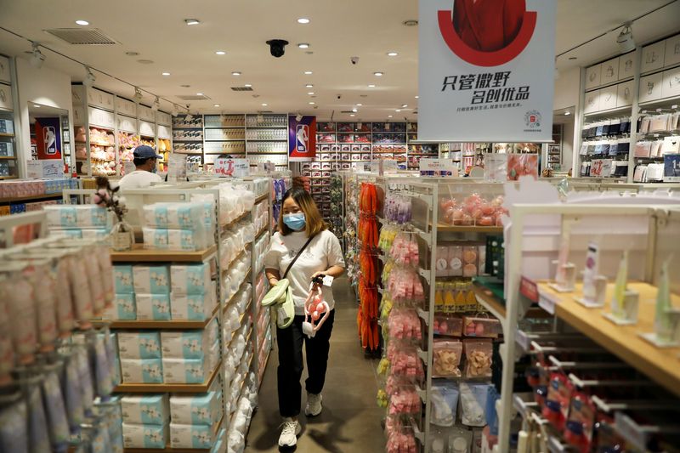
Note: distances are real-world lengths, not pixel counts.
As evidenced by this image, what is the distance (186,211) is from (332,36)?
5.00 metres

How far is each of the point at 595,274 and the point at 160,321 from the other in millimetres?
1865

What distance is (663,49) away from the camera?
256 inches

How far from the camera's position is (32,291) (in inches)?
44.7

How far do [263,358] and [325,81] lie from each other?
678 centimetres

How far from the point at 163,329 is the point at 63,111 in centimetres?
856

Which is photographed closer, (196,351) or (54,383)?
(54,383)

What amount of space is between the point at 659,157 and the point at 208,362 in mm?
7169

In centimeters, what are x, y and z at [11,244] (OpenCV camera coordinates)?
(-95, 5, 133)

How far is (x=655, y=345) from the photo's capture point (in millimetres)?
967

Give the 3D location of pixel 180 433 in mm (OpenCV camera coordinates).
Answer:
(-786, 1018, 2275)

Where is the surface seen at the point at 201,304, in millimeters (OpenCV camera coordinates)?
(-670, 379, 2238)

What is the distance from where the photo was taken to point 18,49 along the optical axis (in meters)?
7.14

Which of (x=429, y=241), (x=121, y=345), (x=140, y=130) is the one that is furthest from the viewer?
(x=140, y=130)

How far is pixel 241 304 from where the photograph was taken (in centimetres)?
337

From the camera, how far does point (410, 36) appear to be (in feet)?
21.2

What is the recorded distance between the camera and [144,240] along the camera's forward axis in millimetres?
2260

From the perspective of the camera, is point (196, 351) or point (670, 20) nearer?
point (196, 351)

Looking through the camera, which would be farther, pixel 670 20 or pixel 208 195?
pixel 670 20

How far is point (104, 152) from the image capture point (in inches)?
411

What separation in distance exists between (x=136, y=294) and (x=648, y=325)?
6.74 ft

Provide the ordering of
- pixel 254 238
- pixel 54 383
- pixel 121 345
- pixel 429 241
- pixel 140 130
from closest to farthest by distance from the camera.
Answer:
1. pixel 54 383
2. pixel 121 345
3. pixel 429 241
4. pixel 254 238
5. pixel 140 130

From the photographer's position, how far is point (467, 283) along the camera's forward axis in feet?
9.95
